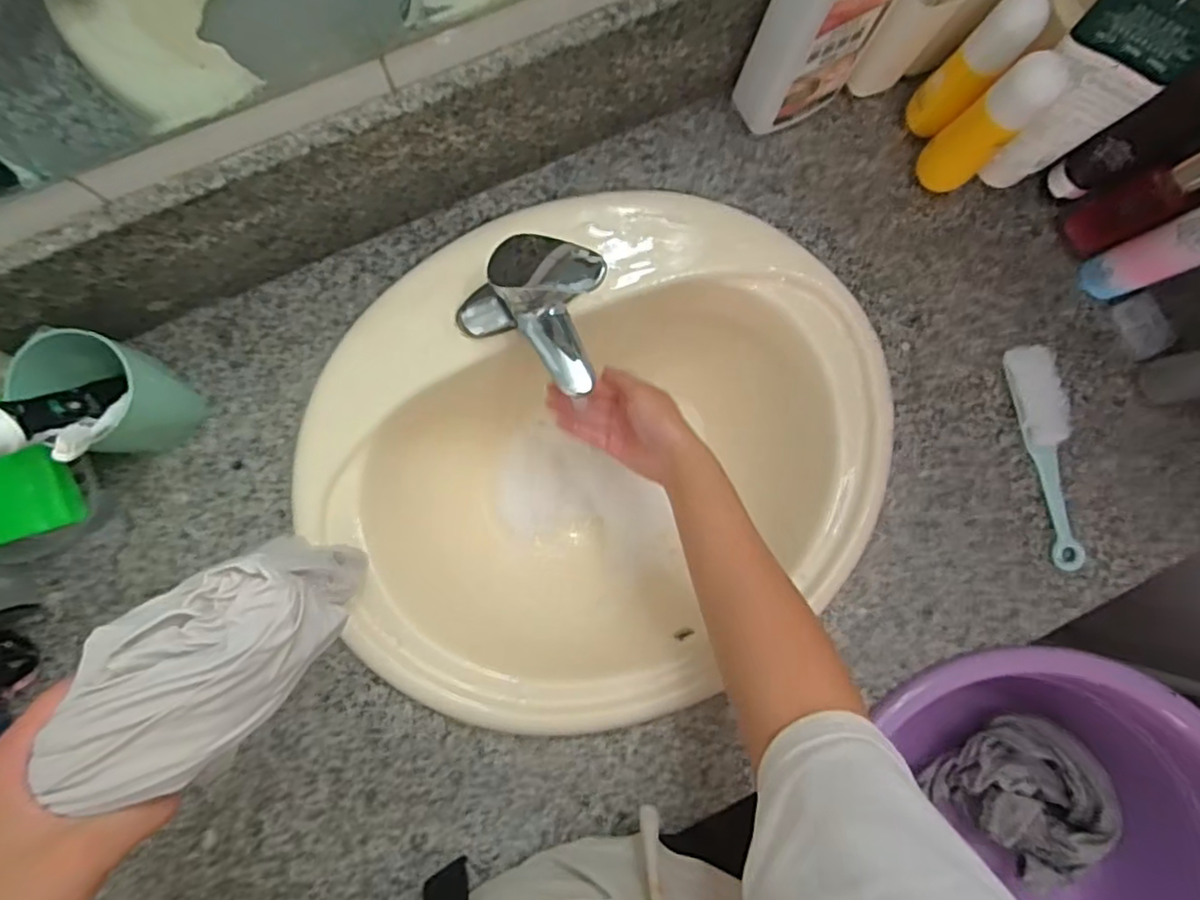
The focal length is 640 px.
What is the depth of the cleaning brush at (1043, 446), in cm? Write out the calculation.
Opposite edges: (1026, 345), (1082, 567)
Actual size parallel to the image plane ≈ 20.8 cm
Size in the image = √((1082 - 1026)² + (567 - 345)²) = 229 px
Depth = focal length · actual size / size in the image = 640 · 20.8 / 229 = 58.1 cm
